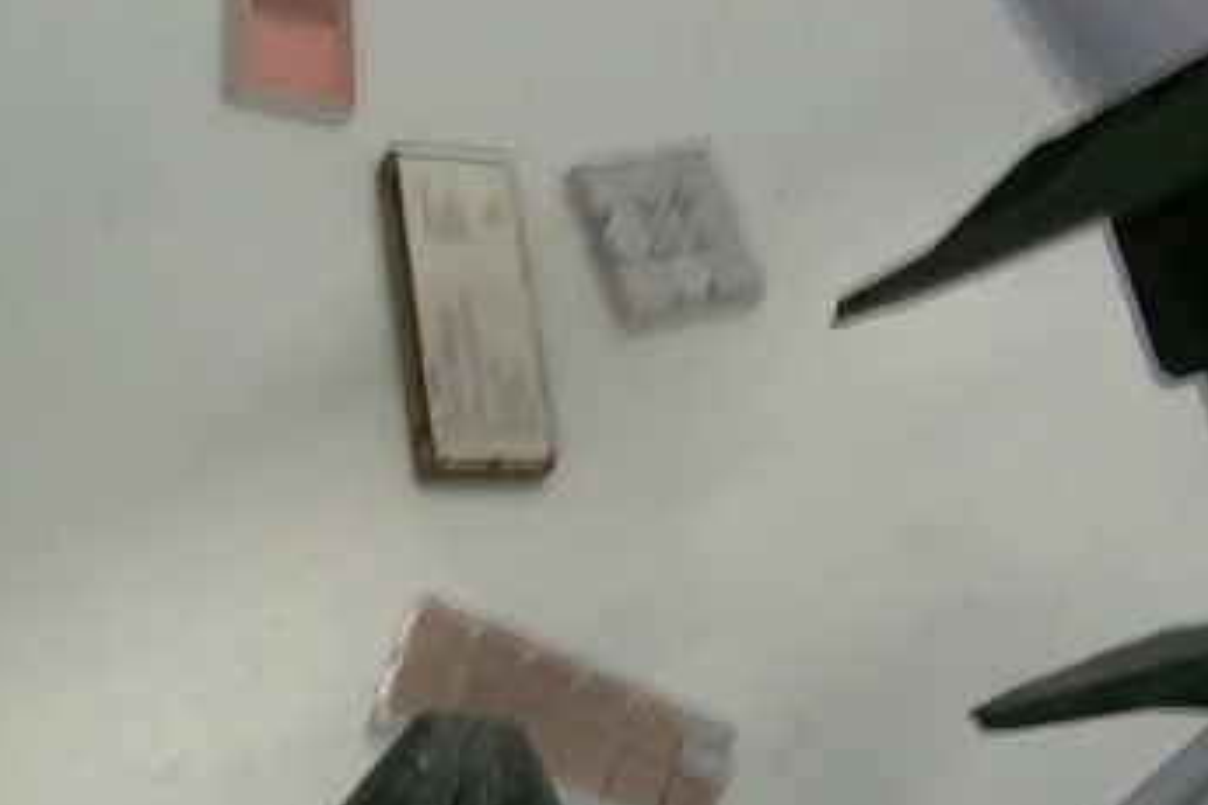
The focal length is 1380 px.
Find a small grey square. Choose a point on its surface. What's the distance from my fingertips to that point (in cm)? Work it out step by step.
Where the fingertips would meet: at (466, 749), depth: about 14.9 cm
Small grey square: at (663, 232), depth: about 54.6 cm
Ahead = object depth - fingertip depth = 54.6 - 14.9 = 39.7 cm
Right of the fingertips: about 6.4 cm
Down from the fingertips: about -16.0 cm
Distance = sqrt(ahead^2 + right^2 + down^2) = sqrt(39.7^2 + 6.4^2 + (-16.0)^2) = 43.3 cm
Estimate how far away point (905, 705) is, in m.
0.542
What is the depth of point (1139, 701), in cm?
25.6
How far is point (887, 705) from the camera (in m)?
0.539
